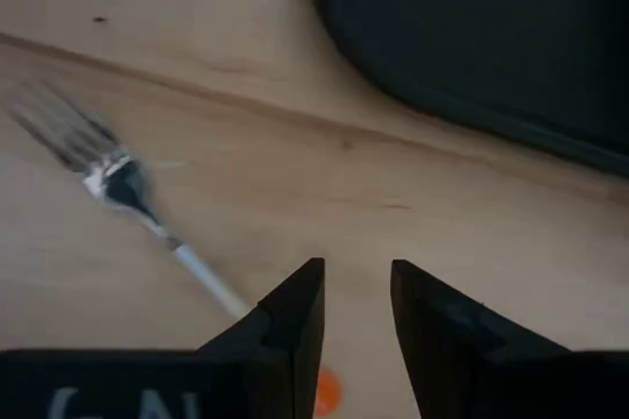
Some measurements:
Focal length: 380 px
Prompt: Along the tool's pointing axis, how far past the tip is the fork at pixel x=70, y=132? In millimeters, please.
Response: ~54 millimeters

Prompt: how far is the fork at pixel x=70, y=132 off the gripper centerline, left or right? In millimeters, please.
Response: 113 millimeters to the left

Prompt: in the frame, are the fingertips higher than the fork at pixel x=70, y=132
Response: no

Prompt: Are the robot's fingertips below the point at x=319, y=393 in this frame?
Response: no

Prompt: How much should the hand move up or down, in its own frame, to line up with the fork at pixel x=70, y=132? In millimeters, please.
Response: 35 millimeters up

